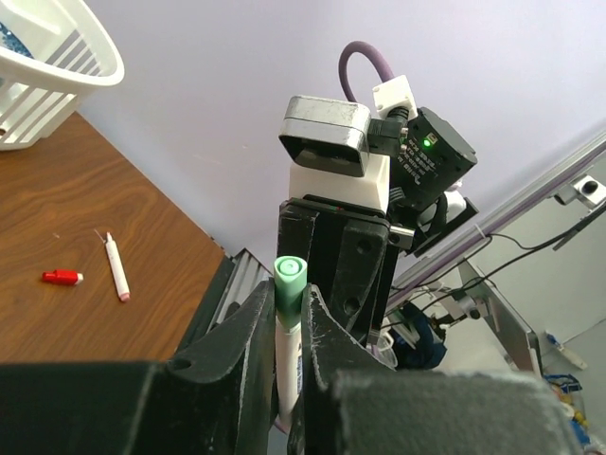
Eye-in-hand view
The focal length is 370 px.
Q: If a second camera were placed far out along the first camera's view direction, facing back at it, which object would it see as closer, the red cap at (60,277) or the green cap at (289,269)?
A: the red cap
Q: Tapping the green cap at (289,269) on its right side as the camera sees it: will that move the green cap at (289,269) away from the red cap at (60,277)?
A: no
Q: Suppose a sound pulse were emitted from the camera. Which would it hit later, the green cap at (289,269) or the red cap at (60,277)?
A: the red cap
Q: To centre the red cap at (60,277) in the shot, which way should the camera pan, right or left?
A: left
